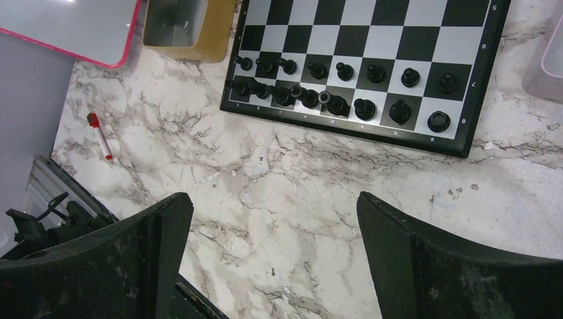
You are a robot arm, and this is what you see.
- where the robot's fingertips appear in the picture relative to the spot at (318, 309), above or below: above
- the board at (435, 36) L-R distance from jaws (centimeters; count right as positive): 14
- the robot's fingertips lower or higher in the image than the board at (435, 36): lower
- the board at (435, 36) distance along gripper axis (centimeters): 17
